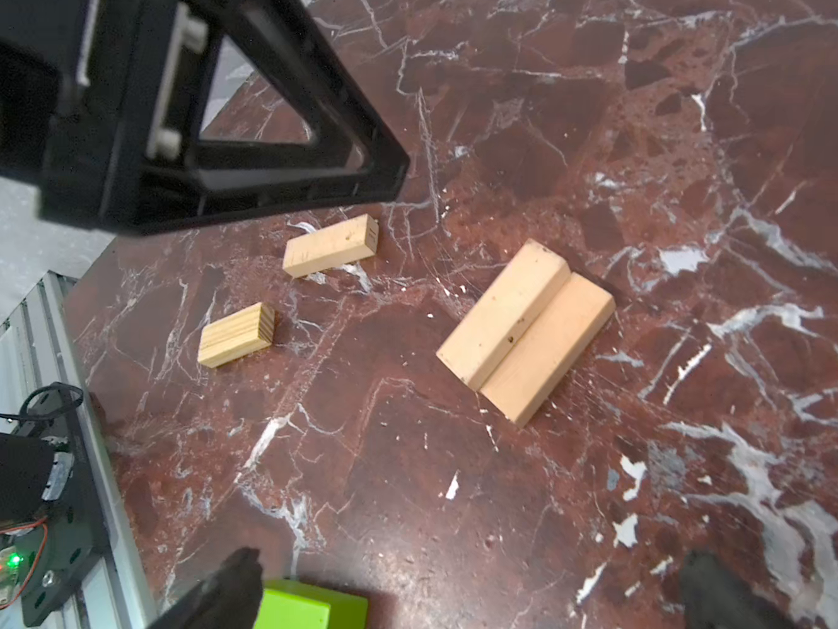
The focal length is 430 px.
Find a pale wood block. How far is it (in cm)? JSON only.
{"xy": [529, 371], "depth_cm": 20.9}
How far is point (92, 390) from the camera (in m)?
0.395
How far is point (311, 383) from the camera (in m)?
0.286
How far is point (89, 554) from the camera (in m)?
0.294
